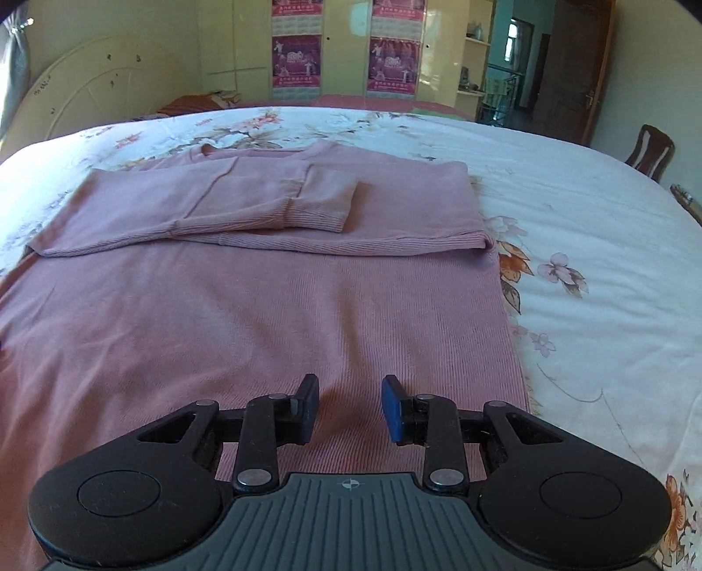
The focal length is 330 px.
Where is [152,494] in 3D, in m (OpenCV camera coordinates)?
(-0.037, 0.035, 0.045)

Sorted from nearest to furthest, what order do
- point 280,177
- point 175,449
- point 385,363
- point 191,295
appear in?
point 175,449 < point 385,363 < point 191,295 < point 280,177

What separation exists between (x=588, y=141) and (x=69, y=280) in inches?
132.00

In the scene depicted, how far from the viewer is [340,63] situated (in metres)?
2.054

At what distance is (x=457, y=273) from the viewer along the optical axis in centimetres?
23.6

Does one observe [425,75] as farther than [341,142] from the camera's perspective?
Yes

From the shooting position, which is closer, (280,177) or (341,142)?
(280,177)

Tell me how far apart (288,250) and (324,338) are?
0.093 meters

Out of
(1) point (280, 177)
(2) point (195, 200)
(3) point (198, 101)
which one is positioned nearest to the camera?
(2) point (195, 200)

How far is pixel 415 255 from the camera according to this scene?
0.820ft

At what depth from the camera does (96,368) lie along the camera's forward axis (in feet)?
0.511

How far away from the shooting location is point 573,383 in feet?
0.576

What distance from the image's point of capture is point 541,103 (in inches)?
101.23

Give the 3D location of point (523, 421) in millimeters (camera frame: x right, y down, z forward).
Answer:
(47, 32, 76)

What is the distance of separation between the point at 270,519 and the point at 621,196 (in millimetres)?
644

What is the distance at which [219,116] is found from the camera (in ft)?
1.808

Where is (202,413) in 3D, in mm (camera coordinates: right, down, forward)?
(-41, 30, 81)

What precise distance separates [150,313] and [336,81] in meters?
2.633

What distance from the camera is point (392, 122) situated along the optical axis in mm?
517

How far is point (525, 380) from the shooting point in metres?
0.179

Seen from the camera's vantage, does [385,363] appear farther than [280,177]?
No

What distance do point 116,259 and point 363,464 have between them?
10.27 inches

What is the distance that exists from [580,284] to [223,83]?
2885 mm
